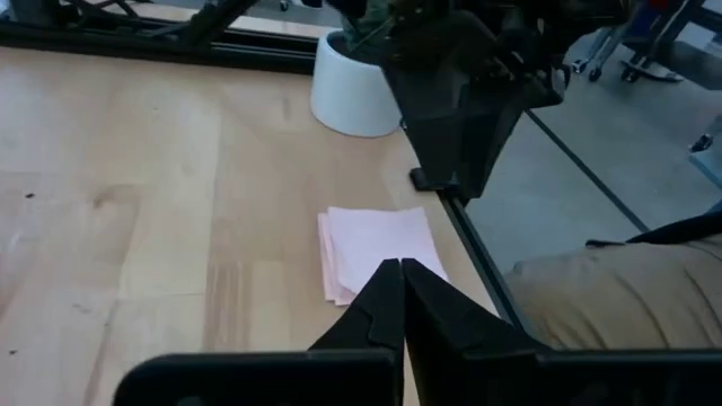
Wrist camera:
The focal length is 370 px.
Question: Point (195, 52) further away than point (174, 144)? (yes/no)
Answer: yes

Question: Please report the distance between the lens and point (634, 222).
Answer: 1.70 meters

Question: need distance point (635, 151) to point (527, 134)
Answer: 0.73 meters

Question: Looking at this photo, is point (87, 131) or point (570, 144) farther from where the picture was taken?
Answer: point (570, 144)

